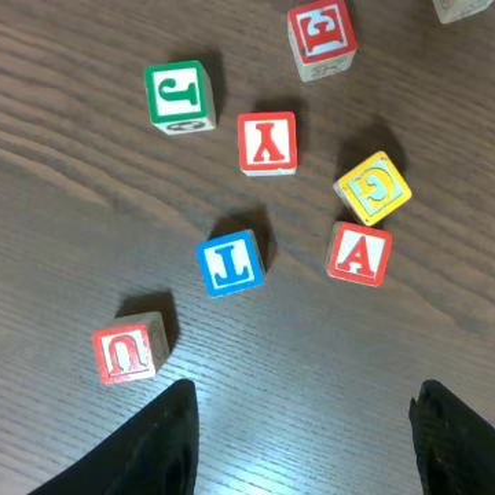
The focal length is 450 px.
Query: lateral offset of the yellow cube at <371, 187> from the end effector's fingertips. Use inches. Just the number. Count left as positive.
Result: -1.5
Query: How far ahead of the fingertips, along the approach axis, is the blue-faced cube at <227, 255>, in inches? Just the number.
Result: 5.6
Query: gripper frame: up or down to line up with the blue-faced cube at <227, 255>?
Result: down
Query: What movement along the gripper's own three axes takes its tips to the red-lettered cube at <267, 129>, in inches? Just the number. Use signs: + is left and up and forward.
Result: 0.7, 1.0, 6.6
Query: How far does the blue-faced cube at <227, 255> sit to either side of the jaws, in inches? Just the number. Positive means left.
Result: 1.6
